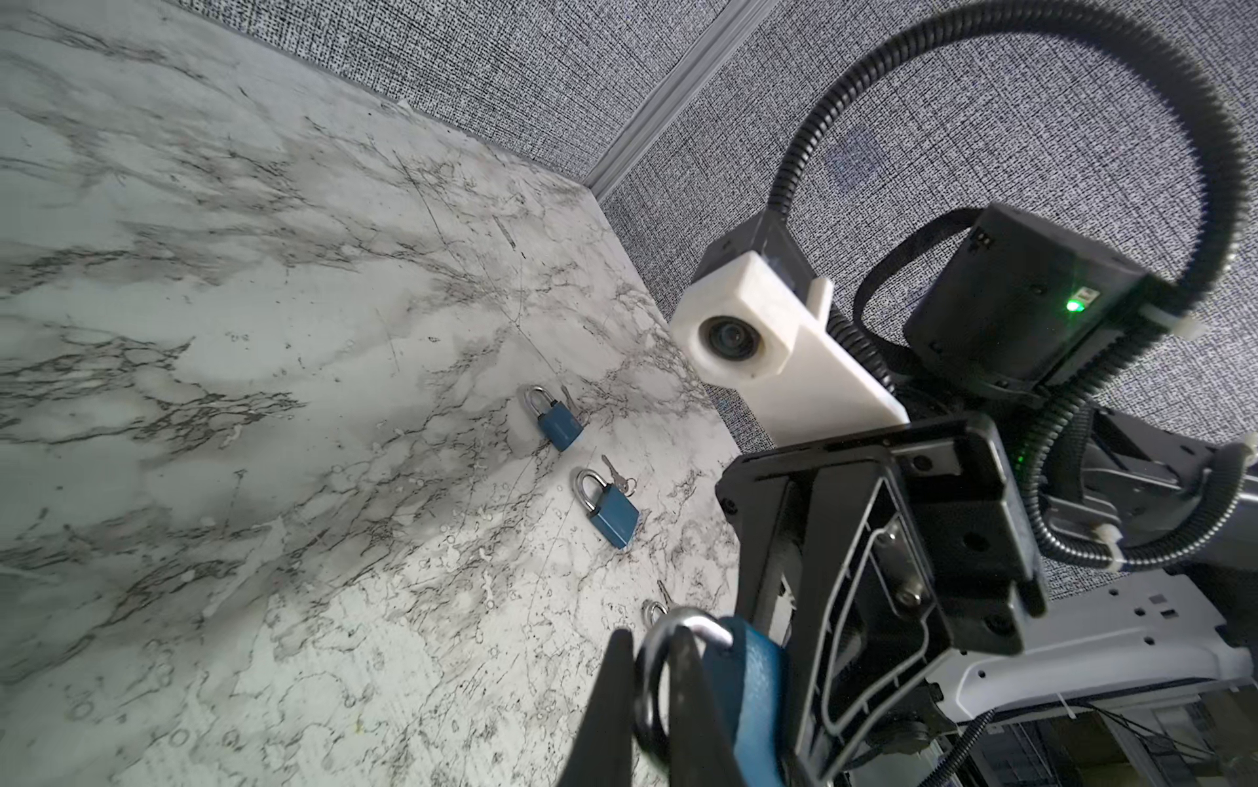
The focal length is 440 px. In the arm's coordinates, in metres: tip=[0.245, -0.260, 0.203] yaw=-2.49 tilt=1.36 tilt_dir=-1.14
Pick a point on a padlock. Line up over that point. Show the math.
Padlock: at (613, 515)
Spot straight below the gripper: (644, 658)
Gap right in the picture ≈ 0.154 m (measured in the arm's xy plane; from this camera angle, the point appears left of the landing spot)
Gap up in the picture ≈ 0.187 m
Picture right, in the arm's axes = (cos(yaw), sin(yaw)) = (cos(-2.49), sin(-2.49)) = (-0.795, -0.606)
Picture up, in the arm's axes = (-sin(yaw), cos(yaw)) = (0.606, -0.795)
Move = gap right × picture right + gap up × picture up = 0.154 × (-0.795, -0.606) + 0.187 × (0.606, -0.795) = (-0.009, -0.242) m
Goal = tip + move = (0.245, -0.260) + (-0.009, -0.242) = (0.236, -0.502) m
Distance to move = √((-0.009)² + (-0.242)²) = 0.242 m
Lined up before moving (within 0.02 m)? 0.242 ≥ 0.02, so no
